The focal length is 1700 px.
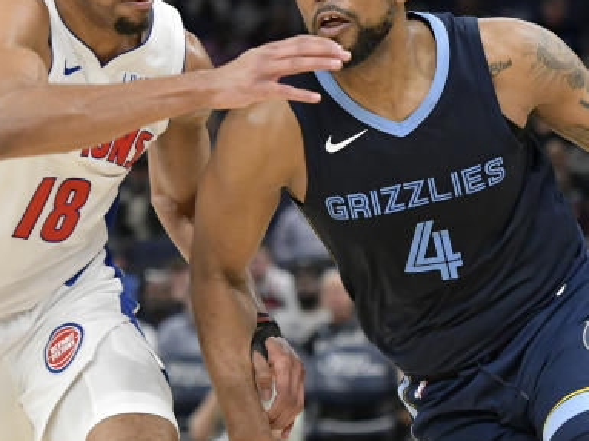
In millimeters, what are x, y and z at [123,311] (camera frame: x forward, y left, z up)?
(4269, 427, -228)

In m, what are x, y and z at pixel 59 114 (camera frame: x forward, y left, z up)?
(3.54, 0.49, 0.22)

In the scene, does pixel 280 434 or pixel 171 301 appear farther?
pixel 171 301

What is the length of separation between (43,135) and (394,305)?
0.90 meters

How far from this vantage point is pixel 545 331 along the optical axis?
3.82 meters

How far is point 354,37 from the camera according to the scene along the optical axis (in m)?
3.80

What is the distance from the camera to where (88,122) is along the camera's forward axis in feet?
11.5

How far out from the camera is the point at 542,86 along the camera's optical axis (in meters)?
3.89

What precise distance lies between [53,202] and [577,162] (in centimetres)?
1139

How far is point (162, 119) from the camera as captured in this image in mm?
3537

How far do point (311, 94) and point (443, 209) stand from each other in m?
0.43

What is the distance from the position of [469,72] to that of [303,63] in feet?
1.94

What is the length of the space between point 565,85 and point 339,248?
0.64m

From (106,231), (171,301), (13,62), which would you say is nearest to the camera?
(13,62)

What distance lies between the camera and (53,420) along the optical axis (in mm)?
4007

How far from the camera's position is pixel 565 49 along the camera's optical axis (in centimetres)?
396

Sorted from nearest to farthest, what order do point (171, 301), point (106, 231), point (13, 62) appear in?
1. point (13, 62)
2. point (106, 231)
3. point (171, 301)

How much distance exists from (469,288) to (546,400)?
339 millimetres

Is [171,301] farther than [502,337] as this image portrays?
Yes

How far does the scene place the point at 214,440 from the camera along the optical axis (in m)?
11.3

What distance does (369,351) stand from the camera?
11.6 metres

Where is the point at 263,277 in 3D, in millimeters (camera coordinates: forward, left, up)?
(12873, 232, -432)

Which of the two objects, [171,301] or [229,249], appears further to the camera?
[171,301]
